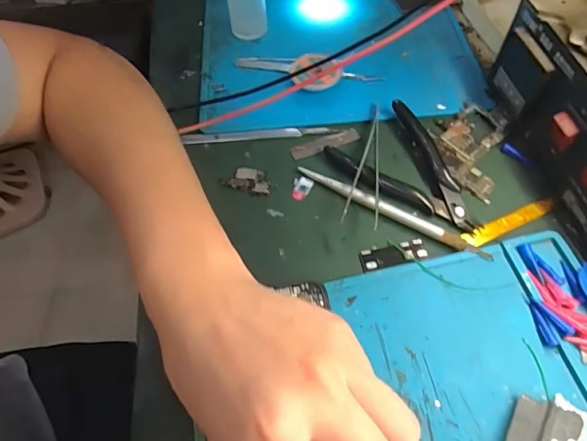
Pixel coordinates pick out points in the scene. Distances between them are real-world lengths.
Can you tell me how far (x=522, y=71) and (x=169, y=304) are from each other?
0.930 ft

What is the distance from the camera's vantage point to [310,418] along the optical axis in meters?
0.165

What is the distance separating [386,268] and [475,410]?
0.300 ft

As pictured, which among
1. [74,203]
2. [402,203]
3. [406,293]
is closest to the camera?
[406,293]

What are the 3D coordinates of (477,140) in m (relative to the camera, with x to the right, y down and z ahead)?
(0.145, -0.063, 0.327)

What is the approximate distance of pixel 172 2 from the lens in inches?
25.06

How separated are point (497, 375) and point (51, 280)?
121.3 cm

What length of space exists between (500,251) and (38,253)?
4.081 ft

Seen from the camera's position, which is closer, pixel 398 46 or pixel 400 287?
pixel 400 287

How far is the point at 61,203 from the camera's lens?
134.2cm

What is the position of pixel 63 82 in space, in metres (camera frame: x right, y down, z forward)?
(-0.147, -0.089, 0.273)

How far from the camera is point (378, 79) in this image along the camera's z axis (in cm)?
36.2

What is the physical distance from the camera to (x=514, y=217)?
29.3 cm

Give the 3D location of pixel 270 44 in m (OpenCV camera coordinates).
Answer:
(-0.022, -0.168, 0.397)

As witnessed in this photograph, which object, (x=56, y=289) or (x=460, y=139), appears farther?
(x=56, y=289)

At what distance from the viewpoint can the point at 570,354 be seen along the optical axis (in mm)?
239

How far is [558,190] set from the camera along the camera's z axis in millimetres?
290

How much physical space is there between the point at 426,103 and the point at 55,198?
4.277 ft

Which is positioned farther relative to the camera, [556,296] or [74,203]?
[74,203]

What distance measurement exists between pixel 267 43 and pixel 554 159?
0.871 ft

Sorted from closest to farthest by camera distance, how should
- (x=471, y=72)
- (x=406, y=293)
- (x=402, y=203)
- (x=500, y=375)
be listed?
(x=500, y=375) < (x=406, y=293) < (x=402, y=203) < (x=471, y=72)

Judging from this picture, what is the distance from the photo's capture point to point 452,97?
0.350 meters

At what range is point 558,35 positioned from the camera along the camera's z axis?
263mm
